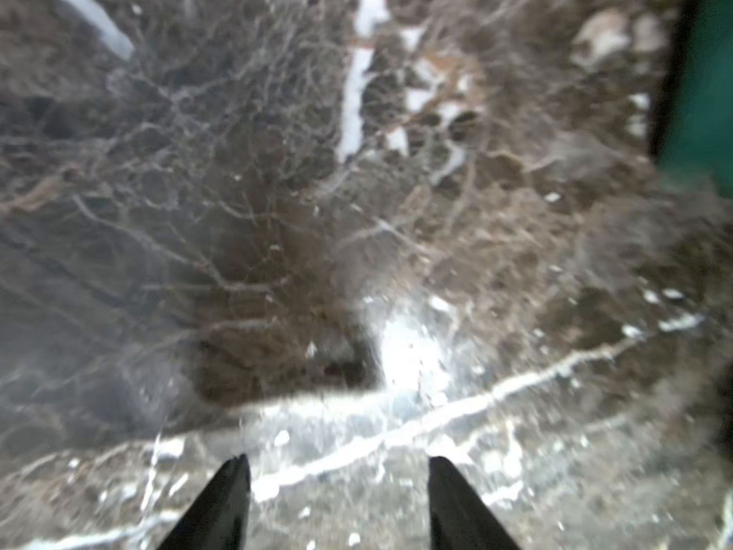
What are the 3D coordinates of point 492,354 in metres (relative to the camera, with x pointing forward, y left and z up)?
(0.121, -0.042, -0.025)

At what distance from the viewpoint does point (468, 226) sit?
10.5 cm

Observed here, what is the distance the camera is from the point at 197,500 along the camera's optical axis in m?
0.072

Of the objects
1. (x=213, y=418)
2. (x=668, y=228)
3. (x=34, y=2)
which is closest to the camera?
(x=34, y=2)

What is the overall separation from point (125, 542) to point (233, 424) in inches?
2.09

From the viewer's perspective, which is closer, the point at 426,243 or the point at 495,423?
the point at 426,243

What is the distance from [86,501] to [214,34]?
0.420 feet

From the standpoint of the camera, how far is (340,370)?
4.20 inches

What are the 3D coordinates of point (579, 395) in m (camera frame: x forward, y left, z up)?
(0.137, -0.079, -0.042)

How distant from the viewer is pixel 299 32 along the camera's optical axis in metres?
0.080

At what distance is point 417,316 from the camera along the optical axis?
0.357 feet

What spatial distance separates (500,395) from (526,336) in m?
0.022

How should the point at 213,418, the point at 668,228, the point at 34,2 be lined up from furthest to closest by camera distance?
the point at 668,228 → the point at 213,418 → the point at 34,2

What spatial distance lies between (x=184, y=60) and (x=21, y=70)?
0.034 metres

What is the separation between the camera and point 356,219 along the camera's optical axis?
0.095 m

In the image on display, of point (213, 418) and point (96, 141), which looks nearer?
point (96, 141)

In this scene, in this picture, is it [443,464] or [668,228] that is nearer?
[443,464]

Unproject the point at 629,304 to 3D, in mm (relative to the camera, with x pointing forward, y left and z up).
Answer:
(131, -91, -10)

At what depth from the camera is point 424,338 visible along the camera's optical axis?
11.2 centimetres

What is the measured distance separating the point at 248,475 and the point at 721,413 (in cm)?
19.5

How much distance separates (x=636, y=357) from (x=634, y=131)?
0.077 meters

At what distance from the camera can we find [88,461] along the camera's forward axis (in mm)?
92

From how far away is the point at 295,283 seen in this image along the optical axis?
0.095m
